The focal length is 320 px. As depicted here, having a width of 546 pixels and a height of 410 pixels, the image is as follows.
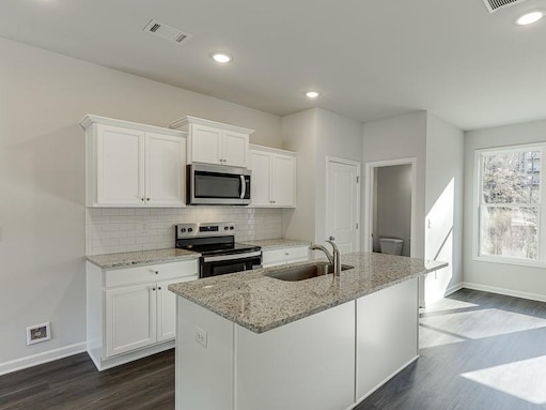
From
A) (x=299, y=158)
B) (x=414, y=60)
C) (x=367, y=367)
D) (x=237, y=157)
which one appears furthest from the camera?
(x=299, y=158)

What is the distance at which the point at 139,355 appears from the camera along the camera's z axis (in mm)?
2981

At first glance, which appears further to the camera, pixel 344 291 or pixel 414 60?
pixel 414 60

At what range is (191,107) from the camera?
388 centimetres

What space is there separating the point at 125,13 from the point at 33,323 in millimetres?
2651

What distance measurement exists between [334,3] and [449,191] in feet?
12.4

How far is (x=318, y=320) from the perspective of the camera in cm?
189

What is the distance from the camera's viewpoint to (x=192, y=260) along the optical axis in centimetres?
320

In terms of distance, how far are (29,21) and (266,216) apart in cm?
308

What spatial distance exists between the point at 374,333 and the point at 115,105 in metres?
3.22

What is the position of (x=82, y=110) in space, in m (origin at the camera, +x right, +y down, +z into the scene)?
(-1.78, -0.88, 3.15)

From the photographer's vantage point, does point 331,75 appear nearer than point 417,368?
No

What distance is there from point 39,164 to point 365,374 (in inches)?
127

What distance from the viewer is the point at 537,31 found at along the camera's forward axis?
7.34ft

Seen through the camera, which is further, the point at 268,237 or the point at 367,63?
the point at 268,237

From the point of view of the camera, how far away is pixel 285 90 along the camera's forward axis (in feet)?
12.2

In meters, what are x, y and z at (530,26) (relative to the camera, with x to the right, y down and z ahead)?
(1.88, -1.30, 2.18)

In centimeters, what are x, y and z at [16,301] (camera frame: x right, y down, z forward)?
(-214, 81, 284)

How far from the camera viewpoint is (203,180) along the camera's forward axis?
3.48m

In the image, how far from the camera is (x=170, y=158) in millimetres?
3360

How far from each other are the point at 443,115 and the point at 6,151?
16.4 ft

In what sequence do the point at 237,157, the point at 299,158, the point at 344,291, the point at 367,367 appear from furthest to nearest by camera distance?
the point at 299,158 → the point at 237,157 → the point at 367,367 → the point at 344,291

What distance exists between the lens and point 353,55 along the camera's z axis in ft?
9.18
